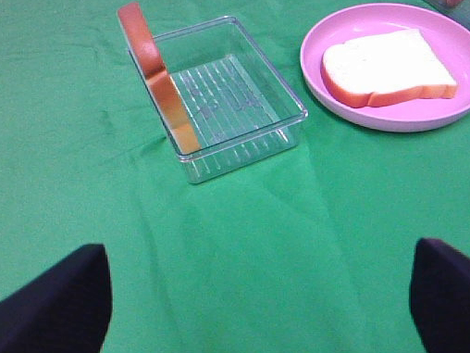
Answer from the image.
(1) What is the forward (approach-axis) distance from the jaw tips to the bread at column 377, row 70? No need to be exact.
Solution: 0.41 m
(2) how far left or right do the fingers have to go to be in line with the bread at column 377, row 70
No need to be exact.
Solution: 0.14 m to the right
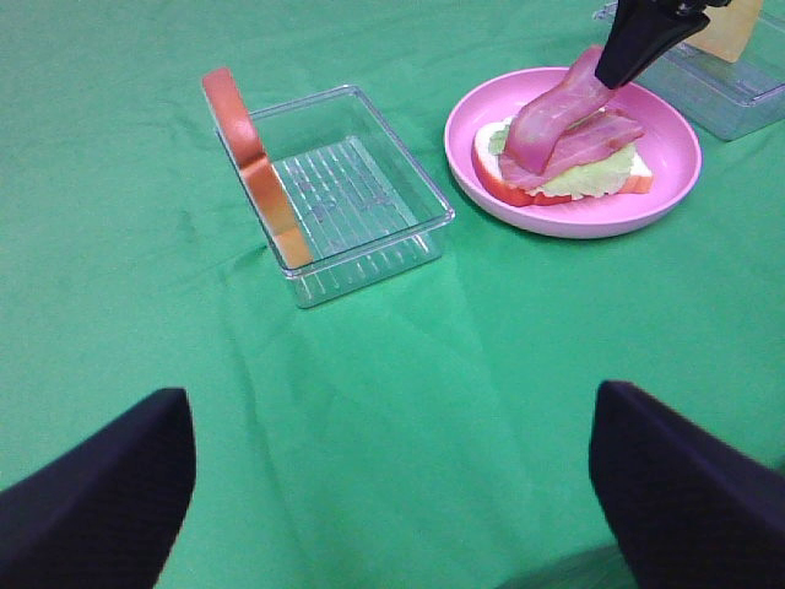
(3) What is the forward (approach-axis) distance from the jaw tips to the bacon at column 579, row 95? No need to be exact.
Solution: 0.37 m
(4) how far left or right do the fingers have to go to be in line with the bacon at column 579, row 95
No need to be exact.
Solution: 0.15 m to the right
